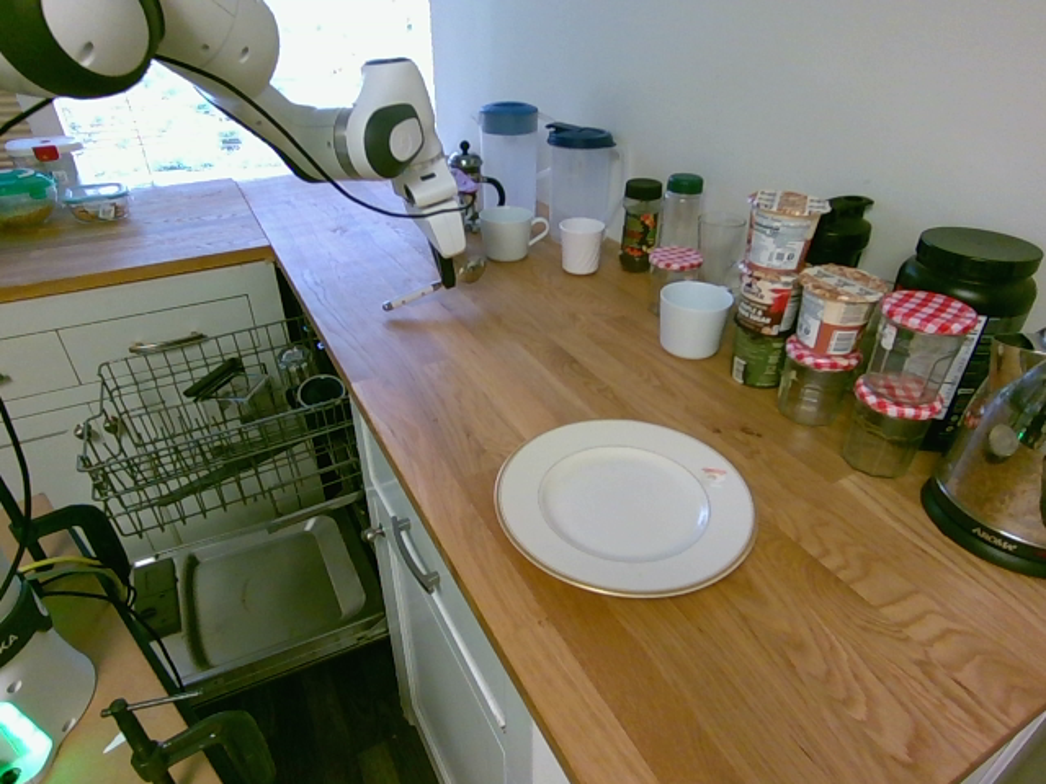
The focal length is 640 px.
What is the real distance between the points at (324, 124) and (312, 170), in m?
0.064
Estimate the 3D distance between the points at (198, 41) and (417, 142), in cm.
30.7
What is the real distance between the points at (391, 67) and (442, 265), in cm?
29.4
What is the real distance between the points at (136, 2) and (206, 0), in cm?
10.8
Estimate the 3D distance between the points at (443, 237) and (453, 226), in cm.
2.1
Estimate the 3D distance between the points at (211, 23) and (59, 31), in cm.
16.5
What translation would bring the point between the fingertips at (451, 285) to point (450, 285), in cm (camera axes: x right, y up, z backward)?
-0.1, -0.2, 1.1
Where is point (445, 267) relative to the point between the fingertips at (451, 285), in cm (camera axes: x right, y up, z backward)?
-0.6, 2.2, 3.9
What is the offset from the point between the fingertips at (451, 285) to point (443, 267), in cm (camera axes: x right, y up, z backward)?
-0.8, 2.2, 4.0
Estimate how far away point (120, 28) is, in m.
0.439
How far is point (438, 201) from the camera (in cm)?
87.6
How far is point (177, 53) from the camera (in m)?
0.562
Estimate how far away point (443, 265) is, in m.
1.010
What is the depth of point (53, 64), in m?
0.424
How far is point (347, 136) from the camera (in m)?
0.778
